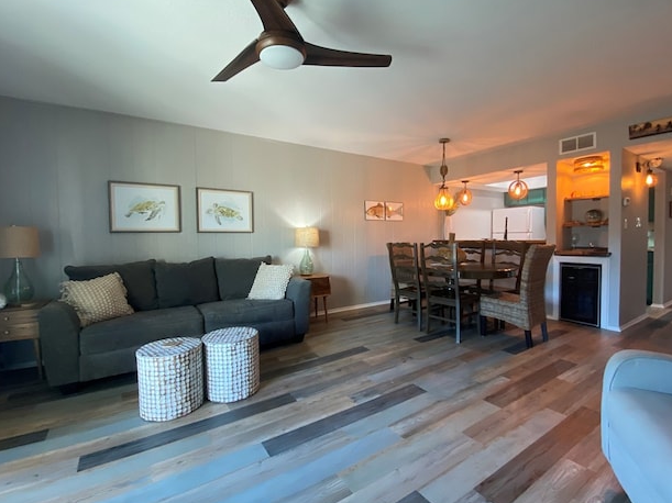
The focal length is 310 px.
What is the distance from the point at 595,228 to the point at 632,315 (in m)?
1.25

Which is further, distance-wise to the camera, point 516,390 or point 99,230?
point 99,230

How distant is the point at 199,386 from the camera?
2.18 meters

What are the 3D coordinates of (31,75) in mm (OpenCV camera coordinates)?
(-2449, -1422, 2542)

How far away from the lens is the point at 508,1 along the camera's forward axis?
175 centimetres

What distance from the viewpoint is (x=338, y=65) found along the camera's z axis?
186cm

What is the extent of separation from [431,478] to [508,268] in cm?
262

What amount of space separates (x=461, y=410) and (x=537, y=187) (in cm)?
738

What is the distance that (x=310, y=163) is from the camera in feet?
15.1

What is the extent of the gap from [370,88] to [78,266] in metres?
3.34

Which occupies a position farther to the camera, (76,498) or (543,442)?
(543,442)

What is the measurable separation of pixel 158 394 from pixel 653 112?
5.32 m

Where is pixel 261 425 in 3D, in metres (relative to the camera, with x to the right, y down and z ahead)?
(-0.46, 1.09, 1.95)

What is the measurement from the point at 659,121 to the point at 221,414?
5058 millimetres

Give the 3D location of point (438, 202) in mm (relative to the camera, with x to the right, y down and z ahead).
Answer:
(1446, -692, 4350)

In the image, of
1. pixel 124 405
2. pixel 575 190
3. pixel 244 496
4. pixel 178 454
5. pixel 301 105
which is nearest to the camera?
pixel 244 496

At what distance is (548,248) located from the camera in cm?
312

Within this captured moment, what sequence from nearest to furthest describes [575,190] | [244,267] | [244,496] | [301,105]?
[244,496] → [301,105] → [244,267] → [575,190]

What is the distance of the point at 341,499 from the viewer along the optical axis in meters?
1.39

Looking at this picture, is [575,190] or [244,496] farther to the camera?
[575,190]

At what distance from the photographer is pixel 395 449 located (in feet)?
5.56

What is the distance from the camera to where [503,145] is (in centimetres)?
457

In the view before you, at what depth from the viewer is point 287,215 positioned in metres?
4.44
